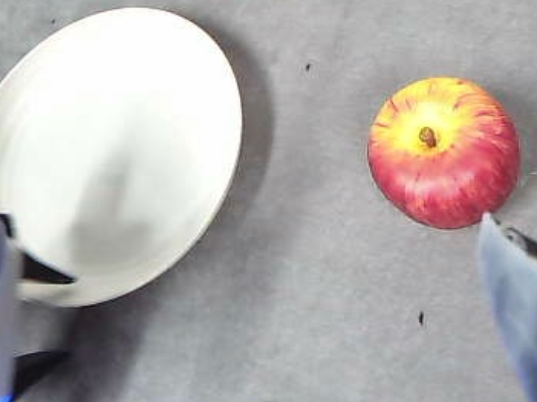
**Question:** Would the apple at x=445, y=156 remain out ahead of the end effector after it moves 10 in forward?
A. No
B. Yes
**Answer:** A. No

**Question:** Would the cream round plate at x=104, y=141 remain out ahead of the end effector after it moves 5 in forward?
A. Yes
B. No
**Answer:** A. Yes

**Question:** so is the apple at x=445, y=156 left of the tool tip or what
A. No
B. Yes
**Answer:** A. No

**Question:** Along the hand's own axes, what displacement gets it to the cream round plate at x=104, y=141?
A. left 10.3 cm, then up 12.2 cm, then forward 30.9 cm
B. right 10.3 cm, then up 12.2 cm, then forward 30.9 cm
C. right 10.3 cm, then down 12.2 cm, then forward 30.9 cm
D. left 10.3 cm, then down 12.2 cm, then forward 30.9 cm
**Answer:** D. left 10.3 cm, then down 12.2 cm, then forward 30.9 cm

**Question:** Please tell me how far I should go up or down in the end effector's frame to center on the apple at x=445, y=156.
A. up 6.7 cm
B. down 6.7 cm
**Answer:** B. down 6.7 cm

